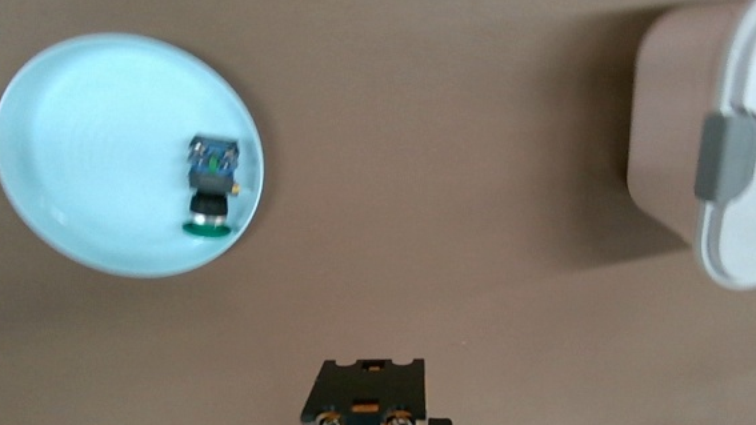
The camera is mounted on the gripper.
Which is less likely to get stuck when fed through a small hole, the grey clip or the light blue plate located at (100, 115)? The grey clip
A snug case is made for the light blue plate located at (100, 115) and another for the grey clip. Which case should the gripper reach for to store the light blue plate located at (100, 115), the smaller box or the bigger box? The bigger box
